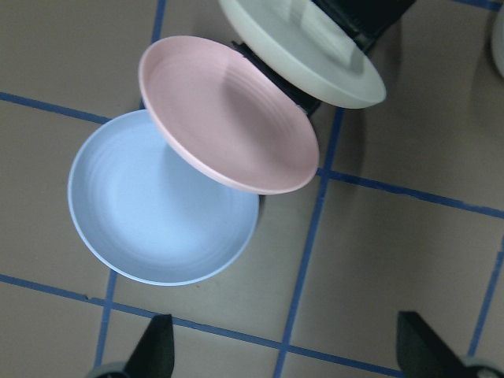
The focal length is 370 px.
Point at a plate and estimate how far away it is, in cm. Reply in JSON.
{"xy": [163, 224], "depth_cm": 43.3}
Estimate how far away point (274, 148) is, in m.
0.40
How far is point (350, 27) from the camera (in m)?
0.42
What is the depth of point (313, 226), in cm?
47.4
